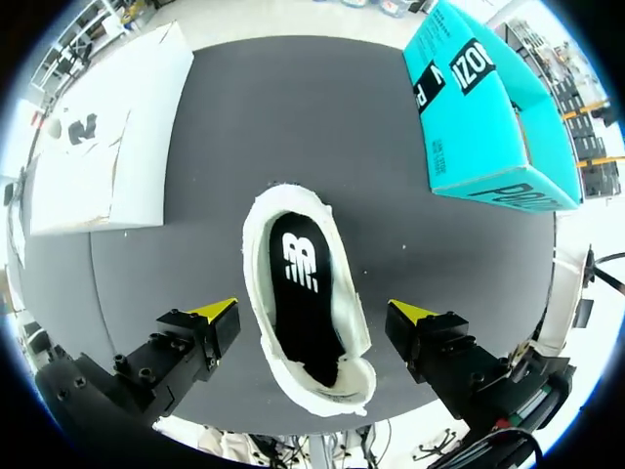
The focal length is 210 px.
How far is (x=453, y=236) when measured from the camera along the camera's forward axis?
25.7 centimetres

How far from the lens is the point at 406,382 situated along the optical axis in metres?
0.25

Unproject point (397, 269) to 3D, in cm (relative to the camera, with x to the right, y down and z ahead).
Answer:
(10.7, 4.9, 24.7)

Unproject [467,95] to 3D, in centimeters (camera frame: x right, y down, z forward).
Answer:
(16.8, -14.9, 14.3)

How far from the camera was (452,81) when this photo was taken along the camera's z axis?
0.16 m

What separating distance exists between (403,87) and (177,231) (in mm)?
388

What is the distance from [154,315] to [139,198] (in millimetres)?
171

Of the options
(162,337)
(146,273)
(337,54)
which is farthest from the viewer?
(337,54)

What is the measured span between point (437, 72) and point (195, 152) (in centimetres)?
33.9

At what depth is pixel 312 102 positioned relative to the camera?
23.4 cm

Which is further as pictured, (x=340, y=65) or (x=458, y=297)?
(x=458, y=297)

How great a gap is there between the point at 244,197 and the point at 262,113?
0.11 m

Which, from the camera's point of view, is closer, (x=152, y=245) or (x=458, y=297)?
(x=152, y=245)

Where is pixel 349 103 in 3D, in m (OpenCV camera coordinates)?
(0.046, -0.172, 0.239)

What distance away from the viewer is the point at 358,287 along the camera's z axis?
0.794ft

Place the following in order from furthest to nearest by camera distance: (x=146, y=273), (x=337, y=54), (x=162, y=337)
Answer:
(x=337, y=54) → (x=146, y=273) → (x=162, y=337)

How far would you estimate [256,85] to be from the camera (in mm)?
226

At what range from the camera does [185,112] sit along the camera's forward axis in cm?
21.6

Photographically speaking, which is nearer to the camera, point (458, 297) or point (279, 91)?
point (279, 91)

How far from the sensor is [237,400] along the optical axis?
0.23m

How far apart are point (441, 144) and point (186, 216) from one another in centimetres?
33.4

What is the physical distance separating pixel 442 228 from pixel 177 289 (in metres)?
0.37

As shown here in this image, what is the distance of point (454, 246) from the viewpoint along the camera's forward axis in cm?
25.7
